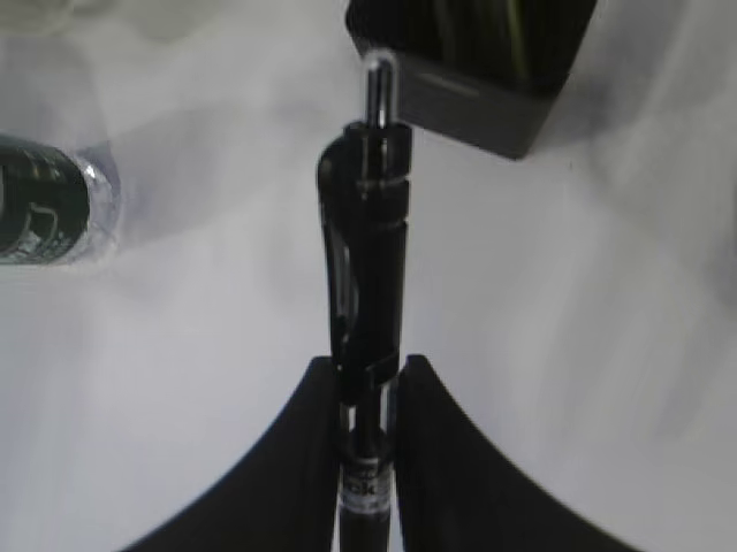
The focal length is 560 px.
Guess how far the holder at (x=472, y=81) is from the lens. (Unit: millimeters) Just the number.
Answer:
183
Depth of the pen at (x=369, y=242) from the viewer? (Unit: millimeters) Just the number.
Answer:
96
From where this photo was taken, how far away is the spot at pixel (x=84, y=267)? (Unit: millimeters) Just the number.
Answer:
316
Q: distance between the holder at (x=472, y=81) and the spot at pixel (x=361, y=535)? (Unit: millimeters) Just the number.
Answer:
136
From where the camera stands, is the spot at pixel (x=361, y=535) or the spot at pixel (x=568, y=55) closer?
Answer:
spot at pixel (x=361, y=535)
In three-dimensional space, how far apart are the spot at pixel (x=716, y=68) and the pen at (x=369, y=242)? (Unit: millimeters) Just the number.
Answer:
241
Does the camera see the spot at pixel (x=716, y=68) from a shorter distance than the spot at pixel (x=230, y=115)?
Answer:
Yes.
